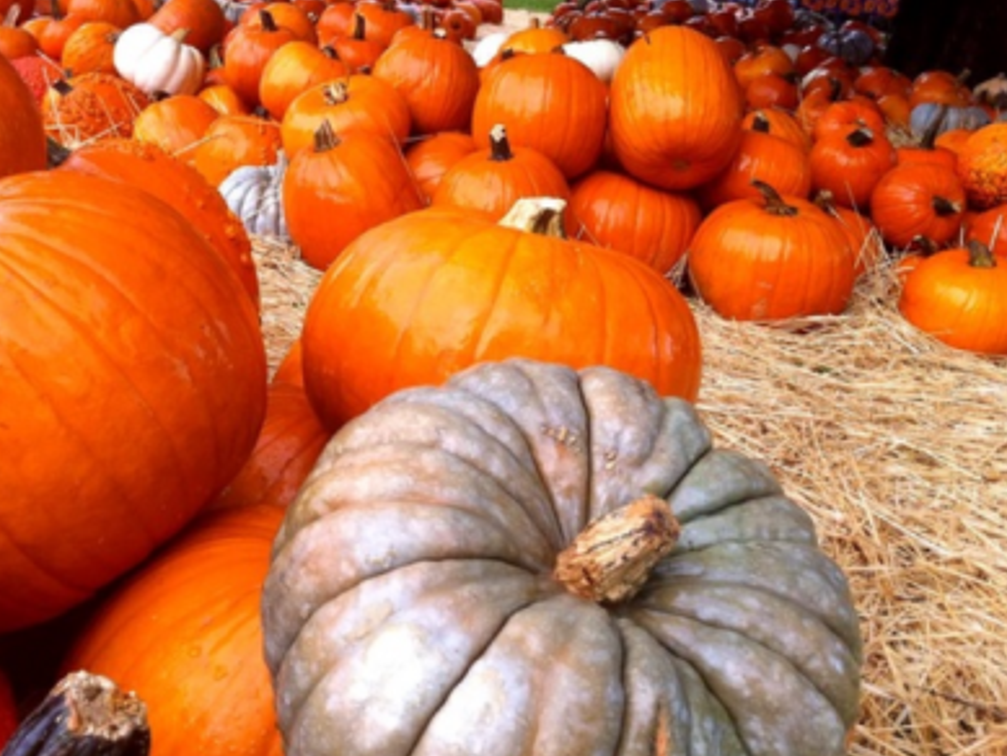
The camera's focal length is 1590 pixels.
How much does the large orange pumpkin at (480, 319) measure along its longest side?
[A] 0.18 meters
[B] 0.53 meters
[C] 0.31 meters
Answer:
[C]
Length of the white pumpkin at (159, 60) (longest side)?
[A] 0.13 meters
[B] 0.30 meters
[C] 0.47 meters
[D] 0.20 meters
Answer:
[D]
Quick one: depth of the white pumpkin at (159, 60)?
[A] 3.29 meters
[B] 15.40 meters
[C] 7.11 meters
Answer:
[A]
